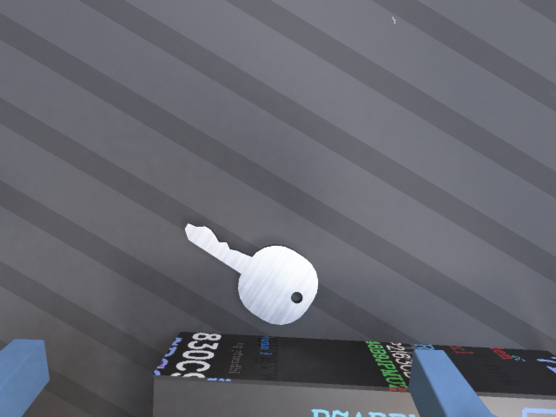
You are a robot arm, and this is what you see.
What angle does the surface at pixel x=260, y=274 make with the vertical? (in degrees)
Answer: 90
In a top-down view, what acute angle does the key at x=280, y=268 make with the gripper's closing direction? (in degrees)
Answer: 32
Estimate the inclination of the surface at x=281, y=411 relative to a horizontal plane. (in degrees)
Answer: 0
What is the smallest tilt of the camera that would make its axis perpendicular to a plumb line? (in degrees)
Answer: 86
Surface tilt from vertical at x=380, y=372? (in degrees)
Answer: 0
